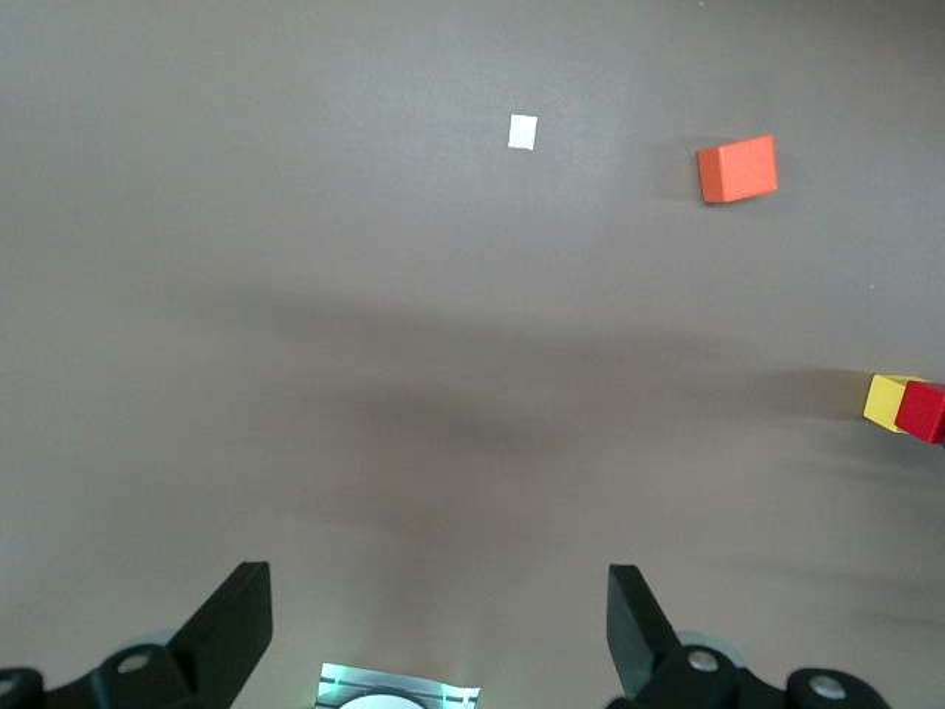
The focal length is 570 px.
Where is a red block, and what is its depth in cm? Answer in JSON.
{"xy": [920, 417], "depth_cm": 54.0}
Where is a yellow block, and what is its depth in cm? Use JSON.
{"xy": [888, 387], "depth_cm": 59.0}
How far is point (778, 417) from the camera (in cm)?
62.1
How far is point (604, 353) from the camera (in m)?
0.596
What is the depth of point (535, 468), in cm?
63.0
